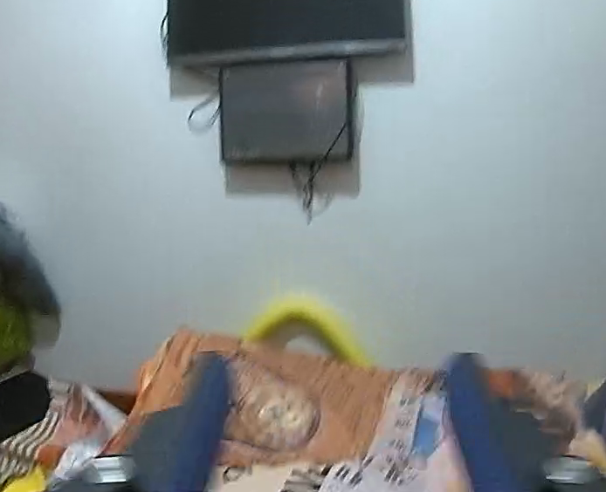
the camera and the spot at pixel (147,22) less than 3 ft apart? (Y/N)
N
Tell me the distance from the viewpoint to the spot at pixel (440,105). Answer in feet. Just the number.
5.0
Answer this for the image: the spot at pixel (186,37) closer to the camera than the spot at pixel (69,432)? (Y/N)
N
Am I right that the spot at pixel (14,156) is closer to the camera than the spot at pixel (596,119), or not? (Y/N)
N
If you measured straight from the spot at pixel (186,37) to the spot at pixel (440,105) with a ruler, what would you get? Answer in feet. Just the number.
2.6
